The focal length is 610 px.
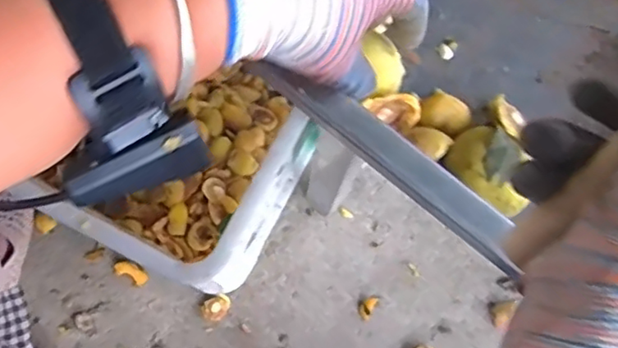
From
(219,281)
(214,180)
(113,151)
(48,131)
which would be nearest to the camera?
(48,131)

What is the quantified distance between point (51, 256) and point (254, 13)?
0.642 metres

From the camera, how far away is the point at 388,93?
1.314 ft

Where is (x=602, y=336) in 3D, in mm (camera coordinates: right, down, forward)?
(85, 47, 185)

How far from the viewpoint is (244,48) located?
0.901 feet

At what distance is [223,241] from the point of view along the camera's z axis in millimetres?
527

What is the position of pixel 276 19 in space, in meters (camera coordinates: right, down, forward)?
(-0.015, -0.069, 0.270)

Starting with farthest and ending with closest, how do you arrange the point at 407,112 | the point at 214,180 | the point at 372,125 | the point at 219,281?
the point at 219,281 > the point at 214,180 > the point at 407,112 > the point at 372,125

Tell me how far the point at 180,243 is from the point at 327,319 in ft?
0.748

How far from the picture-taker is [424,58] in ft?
1.418

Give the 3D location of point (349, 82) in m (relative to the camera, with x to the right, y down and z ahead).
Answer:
(0.022, -0.053, 0.349)

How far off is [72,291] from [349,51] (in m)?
0.602

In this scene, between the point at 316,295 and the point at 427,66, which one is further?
the point at 316,295

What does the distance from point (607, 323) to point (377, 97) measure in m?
0.236

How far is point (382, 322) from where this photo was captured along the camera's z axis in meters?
0.796

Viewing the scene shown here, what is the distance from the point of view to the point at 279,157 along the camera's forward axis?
544mm

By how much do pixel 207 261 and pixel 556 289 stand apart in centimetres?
35.7

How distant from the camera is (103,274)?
78.5 cm

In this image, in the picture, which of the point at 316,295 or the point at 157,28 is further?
the point at 316,295

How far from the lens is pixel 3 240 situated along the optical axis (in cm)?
72.8

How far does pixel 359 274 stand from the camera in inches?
31.56

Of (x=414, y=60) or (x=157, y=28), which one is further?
(x=414, y=60)

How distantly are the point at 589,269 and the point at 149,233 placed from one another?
1.810 feet
